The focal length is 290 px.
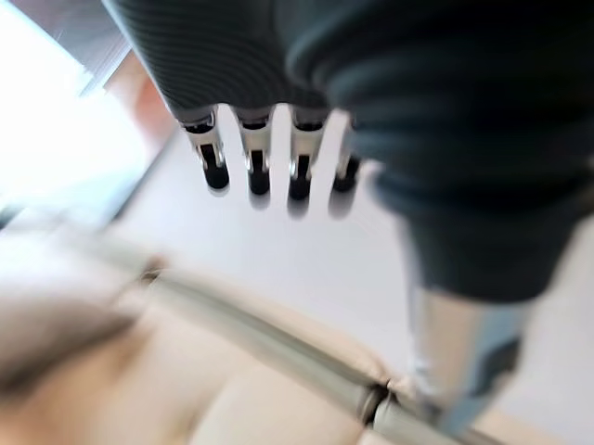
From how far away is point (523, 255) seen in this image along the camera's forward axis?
0.063m

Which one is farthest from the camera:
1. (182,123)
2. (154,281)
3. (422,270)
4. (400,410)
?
(154,281)

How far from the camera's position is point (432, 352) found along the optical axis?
0.481 ft

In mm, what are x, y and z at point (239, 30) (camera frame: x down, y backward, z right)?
(-45, -62, -13)

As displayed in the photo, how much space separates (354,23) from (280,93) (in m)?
0.036

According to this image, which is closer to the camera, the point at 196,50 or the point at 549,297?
the point at 196,50

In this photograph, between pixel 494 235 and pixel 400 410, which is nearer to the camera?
pixel 494 235

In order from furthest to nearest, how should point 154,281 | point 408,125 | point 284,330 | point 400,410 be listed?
1. point 154,281
2. point 284,330
3. point 400,410
4. point 408,125

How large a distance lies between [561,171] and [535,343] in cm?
64.3

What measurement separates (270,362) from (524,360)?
0.454m

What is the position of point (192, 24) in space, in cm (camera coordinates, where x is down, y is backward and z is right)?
(-4.6, -6.2, -2.3)

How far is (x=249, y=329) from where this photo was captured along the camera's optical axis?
0.517 meters

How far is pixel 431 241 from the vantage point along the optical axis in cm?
6.8

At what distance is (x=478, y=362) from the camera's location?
10.2 centimetres

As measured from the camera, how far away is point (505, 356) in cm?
10.0

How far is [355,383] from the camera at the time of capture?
42.5cm

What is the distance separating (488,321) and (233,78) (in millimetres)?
97

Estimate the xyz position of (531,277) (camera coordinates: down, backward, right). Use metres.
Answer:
(0.009, -0.068, 0.053)

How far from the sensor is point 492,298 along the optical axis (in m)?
0.076

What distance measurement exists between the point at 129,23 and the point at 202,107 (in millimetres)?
27

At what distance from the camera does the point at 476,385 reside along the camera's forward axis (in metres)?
0.116

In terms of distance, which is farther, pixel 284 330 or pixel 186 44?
pixel 284 330

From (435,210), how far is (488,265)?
0.063 feet
